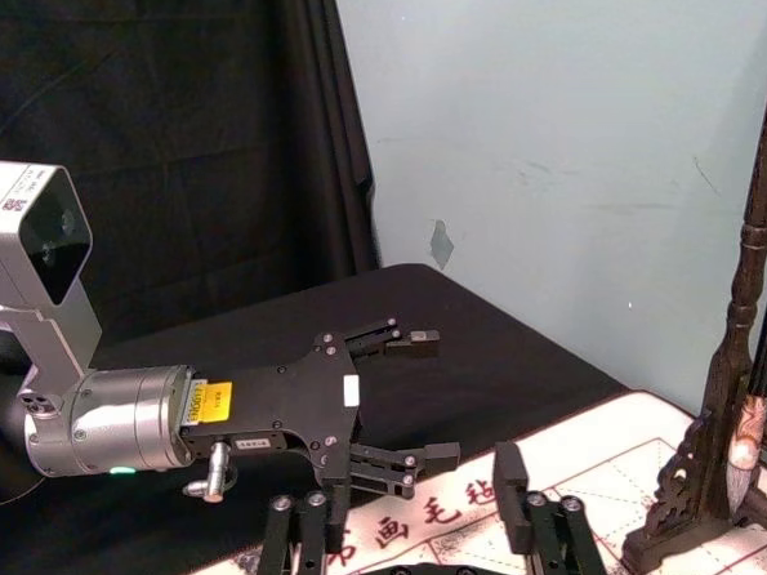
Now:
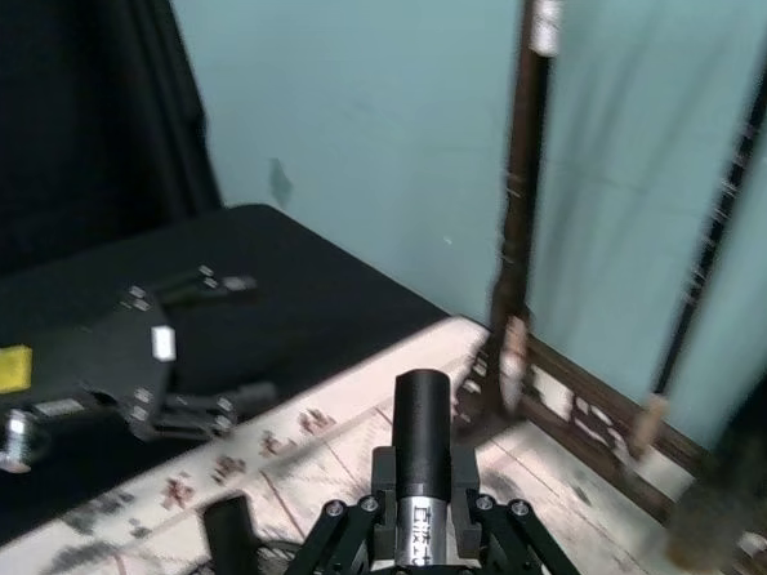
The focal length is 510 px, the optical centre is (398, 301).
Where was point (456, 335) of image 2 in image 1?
[644, 413]
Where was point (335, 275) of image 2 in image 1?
[498, 337]
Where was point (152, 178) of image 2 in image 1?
[321, 239]
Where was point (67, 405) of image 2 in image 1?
[258, 441]
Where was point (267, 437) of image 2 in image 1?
[432, 504]
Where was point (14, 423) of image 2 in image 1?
[216, 453]
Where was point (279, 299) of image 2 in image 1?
[440, 359]
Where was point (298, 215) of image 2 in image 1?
[457, 277]
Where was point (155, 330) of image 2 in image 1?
[345, 378]
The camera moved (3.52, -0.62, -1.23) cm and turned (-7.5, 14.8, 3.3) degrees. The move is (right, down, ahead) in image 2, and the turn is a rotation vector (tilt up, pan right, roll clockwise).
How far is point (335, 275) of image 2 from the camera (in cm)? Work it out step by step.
Match in image 1: (498, 337)
Lens distortion: small
Without the rotation = (498, 337) rotated by (7.5, -14.8, -3.3) degrees = (365, 268)
Shift in x = 365 − 335 = 30 px
Pixels from centre = 365 − 398 = -33 px
Depth = (focal length × move right − pixels from centre × move ahead) / shift = (510 × 3.52 − (-33) × (-1.23)) / 30 = (1795.2 − 40.59) / 30 = 1754.61 / 30 = 58.5 cm
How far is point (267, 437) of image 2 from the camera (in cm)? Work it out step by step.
Match in image 1: (432, 504)
Lens distortion: small
Without the rotation = (432, 504) rotated by (7.5, -14.8, -3.3) degrees = (310, 434)
Shift in x = 310 − 267 = 43 px
Pixels from centre = 310 − 398 = -88 px
Depth = (focal length × move right − pixels from centre × move ahead) / shift = (510 × 3.52 − (-88) × (-1.23)) / 43 = (1795.2 − 108.24) / 43 = 1686.96 / 43 = 39.2 cm
